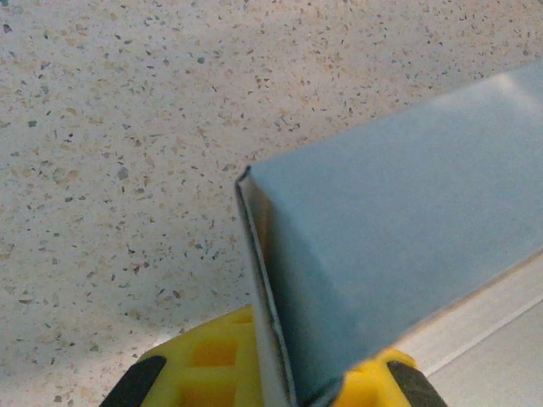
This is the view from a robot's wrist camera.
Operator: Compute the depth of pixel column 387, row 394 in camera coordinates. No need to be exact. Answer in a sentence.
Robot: I'd estimate 5 cm.
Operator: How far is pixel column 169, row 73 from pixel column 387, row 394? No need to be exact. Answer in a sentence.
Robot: That's roughly 14 cm.
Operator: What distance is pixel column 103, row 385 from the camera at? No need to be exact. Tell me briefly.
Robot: Close to 12 cm.
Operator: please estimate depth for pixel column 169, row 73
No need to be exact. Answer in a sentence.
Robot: Its depth is about 15 cm.
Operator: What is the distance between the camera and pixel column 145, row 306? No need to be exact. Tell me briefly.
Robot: 13 cm or so.
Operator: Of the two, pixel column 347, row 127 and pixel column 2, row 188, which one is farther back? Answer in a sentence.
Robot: Pixel column 347, row 127 is further away.
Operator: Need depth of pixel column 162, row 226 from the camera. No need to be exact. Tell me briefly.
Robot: 14 cm, roughly.
